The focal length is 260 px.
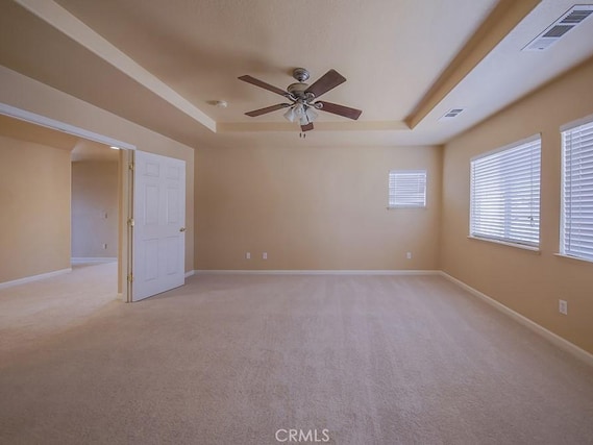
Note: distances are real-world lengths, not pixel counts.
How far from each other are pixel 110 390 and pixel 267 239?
356 centimetres

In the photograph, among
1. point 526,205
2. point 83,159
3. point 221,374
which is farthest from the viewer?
point 83,159

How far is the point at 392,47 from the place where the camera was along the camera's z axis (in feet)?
7.36

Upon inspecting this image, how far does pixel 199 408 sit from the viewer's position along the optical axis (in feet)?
5.66

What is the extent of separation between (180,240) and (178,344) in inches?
91.0

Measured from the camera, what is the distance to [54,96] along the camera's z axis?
2.74 metres

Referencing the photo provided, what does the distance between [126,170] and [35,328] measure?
2.10 m

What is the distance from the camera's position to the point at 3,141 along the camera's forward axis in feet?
14.8

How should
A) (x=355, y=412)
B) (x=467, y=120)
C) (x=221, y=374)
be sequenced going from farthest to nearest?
(x=467, y=120), (x=221, y=374), (x=355, y=412)

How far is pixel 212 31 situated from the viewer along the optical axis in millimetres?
2075

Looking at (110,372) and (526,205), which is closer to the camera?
(110,372)

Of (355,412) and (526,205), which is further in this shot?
(526,205)

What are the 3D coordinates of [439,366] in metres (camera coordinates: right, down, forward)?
(1.18, 1.19, 2.15)

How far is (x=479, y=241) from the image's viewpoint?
3.83m

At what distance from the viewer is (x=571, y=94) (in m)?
2.35

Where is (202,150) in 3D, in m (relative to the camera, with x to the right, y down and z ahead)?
(-1.87, -1.44, 5.29)

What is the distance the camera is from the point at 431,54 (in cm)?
234

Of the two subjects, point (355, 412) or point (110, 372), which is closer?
point (355, 412)

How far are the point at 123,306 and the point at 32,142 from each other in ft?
12.9

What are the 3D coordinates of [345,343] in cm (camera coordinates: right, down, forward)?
(48, 117, 253)

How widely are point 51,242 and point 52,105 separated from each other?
3821 mm

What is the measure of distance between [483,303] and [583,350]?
130 centimetres

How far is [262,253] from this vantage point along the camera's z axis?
527 centimetres
